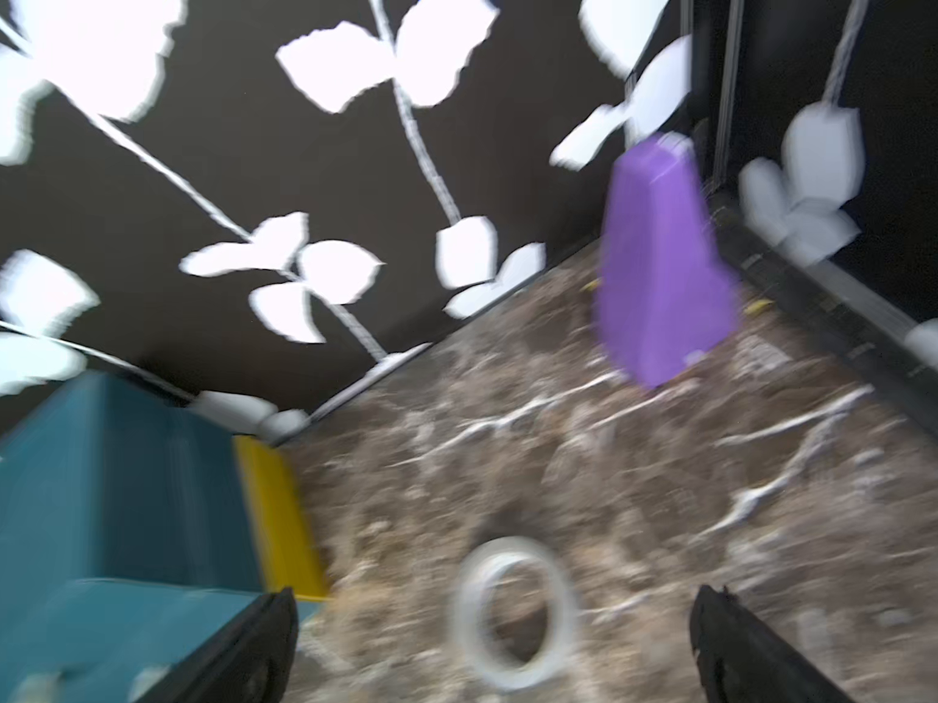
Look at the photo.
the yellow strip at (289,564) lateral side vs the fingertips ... left
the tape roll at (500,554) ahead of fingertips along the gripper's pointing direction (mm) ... 183
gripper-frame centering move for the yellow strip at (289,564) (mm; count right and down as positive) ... [-205, 258]
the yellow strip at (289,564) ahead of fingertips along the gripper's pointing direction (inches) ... 9.0
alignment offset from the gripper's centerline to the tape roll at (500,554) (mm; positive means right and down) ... [8, 191]
